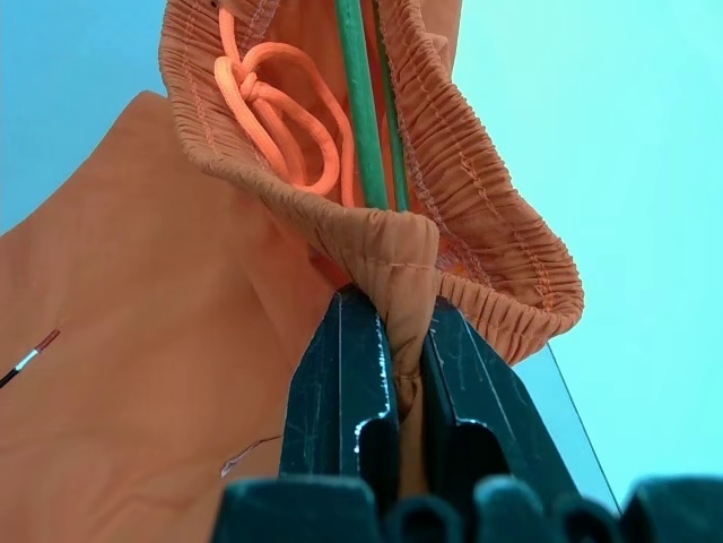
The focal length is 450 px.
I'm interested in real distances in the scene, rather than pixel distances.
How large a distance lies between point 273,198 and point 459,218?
5.8cm

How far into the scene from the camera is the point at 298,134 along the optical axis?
0.448 feet

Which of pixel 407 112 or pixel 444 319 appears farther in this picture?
pixel 407 112

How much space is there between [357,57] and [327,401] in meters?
0.096

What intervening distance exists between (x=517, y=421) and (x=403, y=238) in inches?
1.23

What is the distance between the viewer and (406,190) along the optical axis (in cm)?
13.0

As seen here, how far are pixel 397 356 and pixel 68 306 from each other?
8.02 inches

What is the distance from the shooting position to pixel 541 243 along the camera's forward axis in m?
0.122

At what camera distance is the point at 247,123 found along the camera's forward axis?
0.126 m

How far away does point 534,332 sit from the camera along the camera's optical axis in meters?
0.109

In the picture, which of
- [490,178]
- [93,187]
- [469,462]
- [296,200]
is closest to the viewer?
[469,462]

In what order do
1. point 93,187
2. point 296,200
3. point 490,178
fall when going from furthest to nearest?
point 93,187 > point 490,178 > point 296,200

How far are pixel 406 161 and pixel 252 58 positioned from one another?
5.6 cm

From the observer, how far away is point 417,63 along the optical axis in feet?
0.396

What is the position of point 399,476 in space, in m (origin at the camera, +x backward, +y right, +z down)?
(-0.062, 0.006, 0.029)

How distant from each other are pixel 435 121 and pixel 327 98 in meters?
0.036

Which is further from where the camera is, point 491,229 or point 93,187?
point 93,187

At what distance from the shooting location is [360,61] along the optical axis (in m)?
0.120

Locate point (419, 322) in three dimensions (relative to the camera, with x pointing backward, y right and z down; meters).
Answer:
(-0.070, 0.010, 0.008)

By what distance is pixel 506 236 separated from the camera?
12.4 centimetres

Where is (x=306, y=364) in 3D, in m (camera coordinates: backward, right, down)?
(-0.066, -0.007, 0.014)

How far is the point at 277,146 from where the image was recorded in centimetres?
12.9
